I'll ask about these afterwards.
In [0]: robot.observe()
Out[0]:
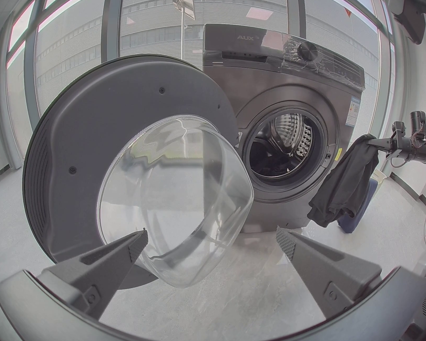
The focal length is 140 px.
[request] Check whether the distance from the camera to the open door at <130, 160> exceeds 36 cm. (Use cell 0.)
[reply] no
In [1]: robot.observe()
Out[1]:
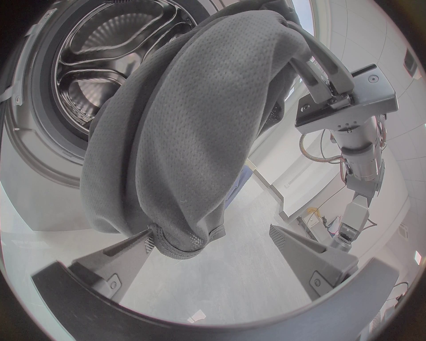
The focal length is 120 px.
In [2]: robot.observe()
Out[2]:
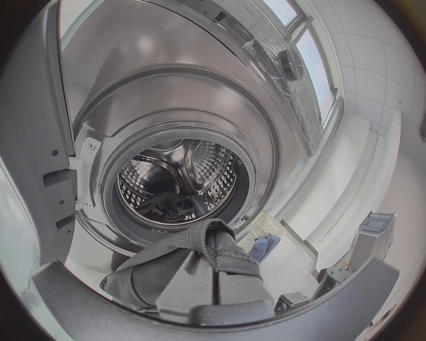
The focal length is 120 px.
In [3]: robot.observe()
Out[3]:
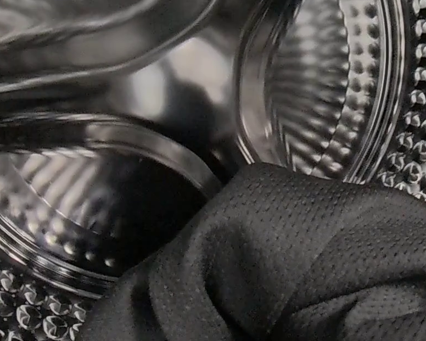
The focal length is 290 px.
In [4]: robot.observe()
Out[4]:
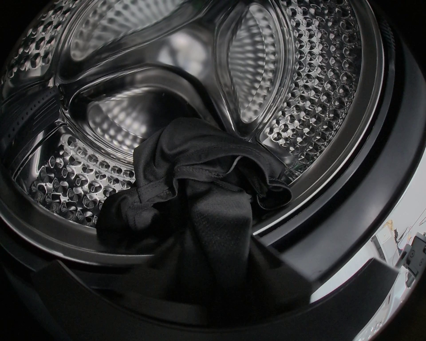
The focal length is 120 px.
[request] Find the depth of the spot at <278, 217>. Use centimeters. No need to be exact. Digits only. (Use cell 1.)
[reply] 143
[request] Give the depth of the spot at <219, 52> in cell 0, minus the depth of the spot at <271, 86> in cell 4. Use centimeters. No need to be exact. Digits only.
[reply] 5
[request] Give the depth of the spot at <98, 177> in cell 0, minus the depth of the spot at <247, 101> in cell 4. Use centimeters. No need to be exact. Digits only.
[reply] -13
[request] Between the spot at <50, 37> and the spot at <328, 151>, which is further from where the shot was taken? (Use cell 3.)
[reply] spot at <328, 151>
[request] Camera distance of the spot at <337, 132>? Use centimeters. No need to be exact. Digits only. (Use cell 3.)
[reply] 30
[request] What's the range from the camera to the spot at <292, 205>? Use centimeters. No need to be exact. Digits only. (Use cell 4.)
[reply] 10
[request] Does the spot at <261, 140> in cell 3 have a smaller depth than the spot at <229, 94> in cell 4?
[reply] no
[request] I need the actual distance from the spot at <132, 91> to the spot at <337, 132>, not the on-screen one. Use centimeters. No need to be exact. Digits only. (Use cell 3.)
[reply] 22
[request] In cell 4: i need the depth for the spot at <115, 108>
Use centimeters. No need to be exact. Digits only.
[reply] 16
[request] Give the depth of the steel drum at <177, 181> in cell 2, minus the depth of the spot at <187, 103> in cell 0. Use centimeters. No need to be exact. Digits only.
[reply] 34
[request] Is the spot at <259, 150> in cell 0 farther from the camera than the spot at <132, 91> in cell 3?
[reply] yes
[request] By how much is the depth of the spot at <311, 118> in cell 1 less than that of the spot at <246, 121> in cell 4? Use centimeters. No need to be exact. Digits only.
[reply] 19
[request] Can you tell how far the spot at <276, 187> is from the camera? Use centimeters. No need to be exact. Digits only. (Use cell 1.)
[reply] 227
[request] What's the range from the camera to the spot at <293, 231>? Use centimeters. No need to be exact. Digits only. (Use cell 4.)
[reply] 9
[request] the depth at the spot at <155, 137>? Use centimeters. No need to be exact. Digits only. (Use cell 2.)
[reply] 13
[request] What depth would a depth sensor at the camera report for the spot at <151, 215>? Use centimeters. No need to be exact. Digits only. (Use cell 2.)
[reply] 30
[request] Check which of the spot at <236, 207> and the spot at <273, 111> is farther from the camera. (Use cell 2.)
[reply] spot at <236, 207>
